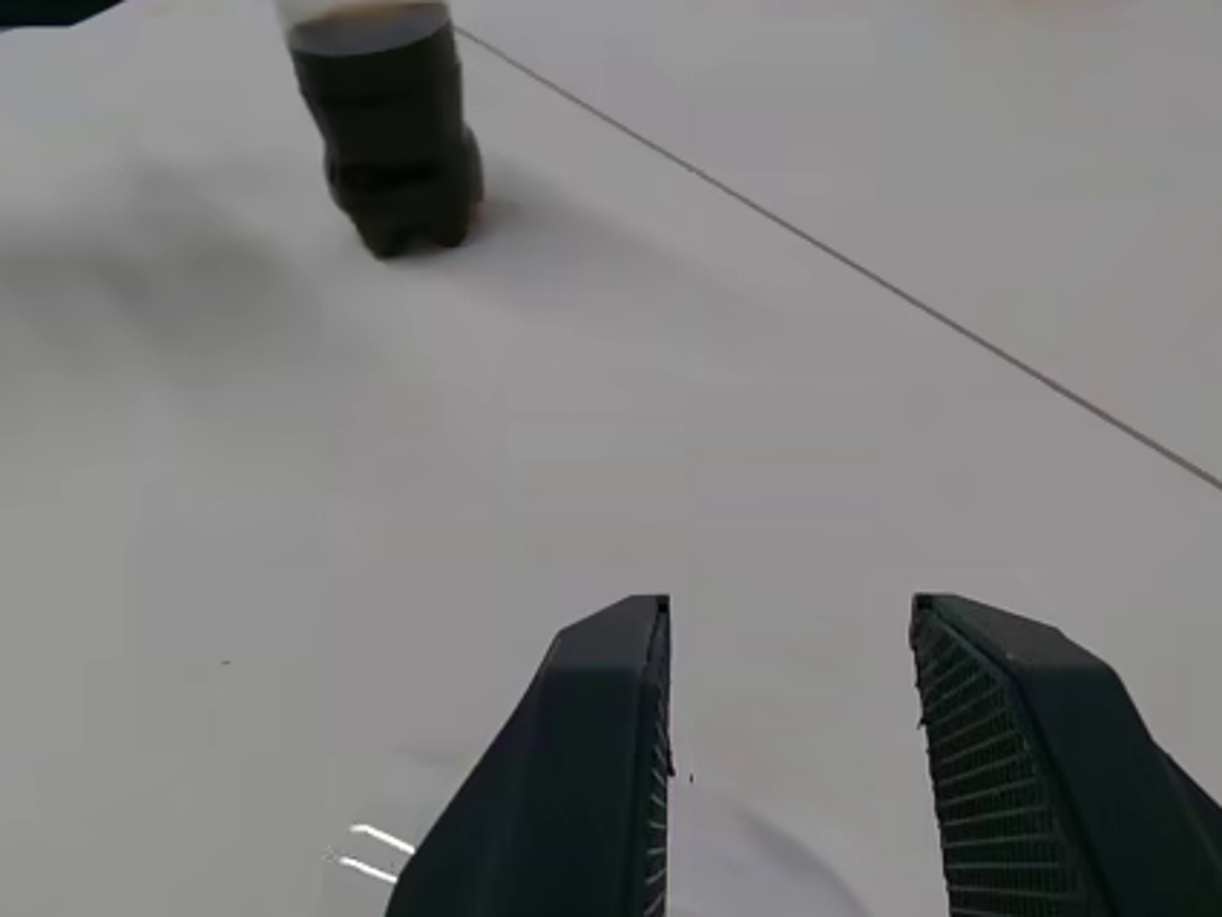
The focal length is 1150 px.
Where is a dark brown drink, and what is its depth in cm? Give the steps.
Location: (375, 64)
Opposite edges: (364, 5), (413, 245)
Size in the image = √((413 − 364)² + (245 − 5)²) = 245 px
True size ≈ 8.4 cm
Depth = focal length × true size ÷ size in the image = 1150 × 8.4 ÷ 245 = 39.4 cm
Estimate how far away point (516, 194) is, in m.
0.462
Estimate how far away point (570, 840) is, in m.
0.064
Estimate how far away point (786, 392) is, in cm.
35.9
